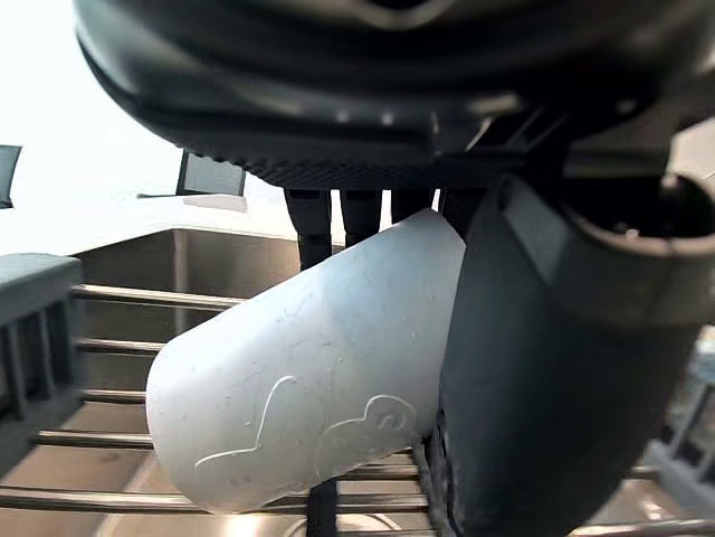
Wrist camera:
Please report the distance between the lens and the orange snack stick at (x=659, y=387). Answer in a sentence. I don't see an orange snack stick.
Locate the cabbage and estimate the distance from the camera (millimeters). I can't tell, because I don't see any cabbage.
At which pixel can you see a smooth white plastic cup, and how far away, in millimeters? (x=301, y=357), 93 mm
